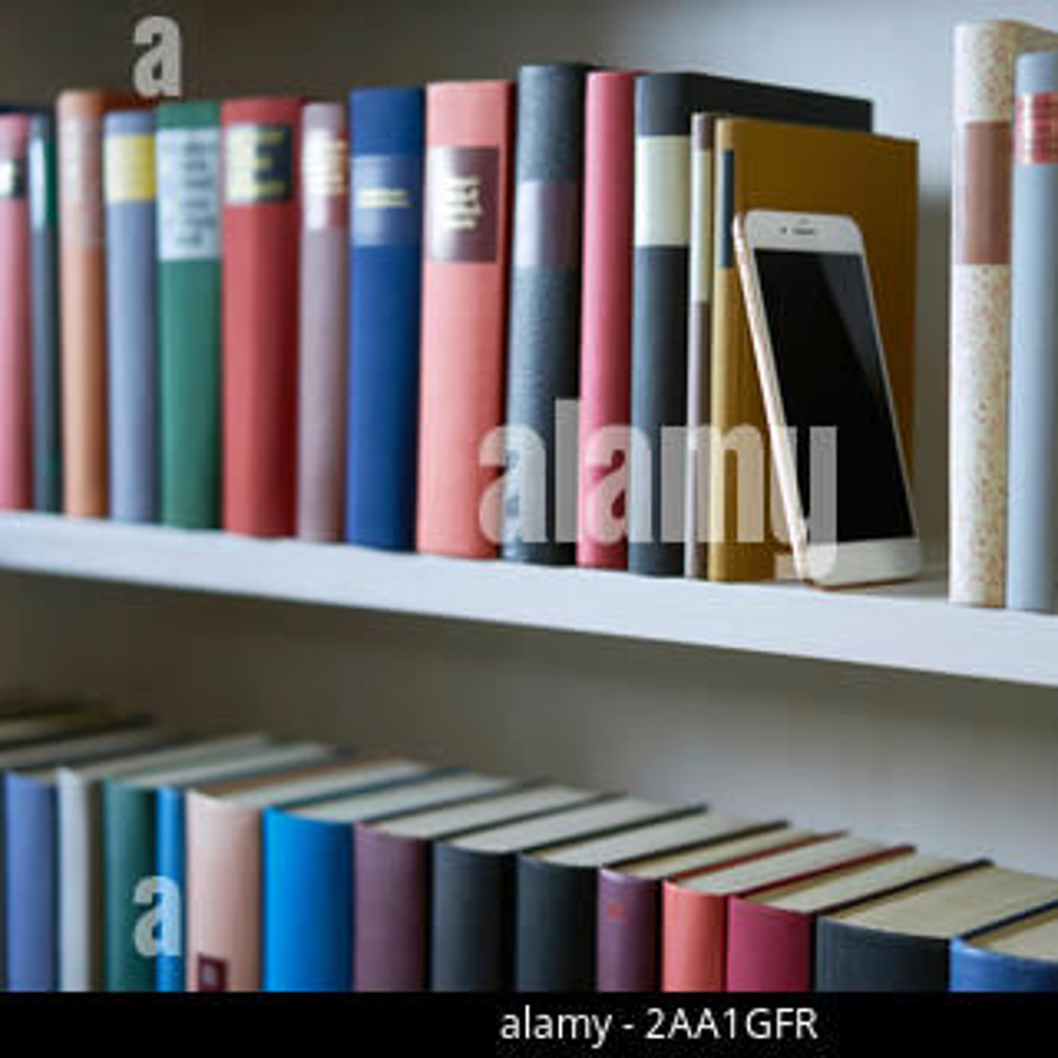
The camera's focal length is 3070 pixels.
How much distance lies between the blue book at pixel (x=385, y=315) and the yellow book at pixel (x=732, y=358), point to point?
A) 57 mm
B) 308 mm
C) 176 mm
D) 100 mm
C
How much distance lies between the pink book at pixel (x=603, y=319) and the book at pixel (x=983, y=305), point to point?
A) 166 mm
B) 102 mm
A
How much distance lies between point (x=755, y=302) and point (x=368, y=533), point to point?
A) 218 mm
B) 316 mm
A
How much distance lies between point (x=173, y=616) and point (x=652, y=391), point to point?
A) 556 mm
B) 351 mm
A
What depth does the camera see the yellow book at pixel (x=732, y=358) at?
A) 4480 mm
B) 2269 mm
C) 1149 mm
C
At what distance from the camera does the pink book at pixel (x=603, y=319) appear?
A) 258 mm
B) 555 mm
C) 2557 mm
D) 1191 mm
D
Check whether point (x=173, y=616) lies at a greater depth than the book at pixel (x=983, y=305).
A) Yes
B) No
A
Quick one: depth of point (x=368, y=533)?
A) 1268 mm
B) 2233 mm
A
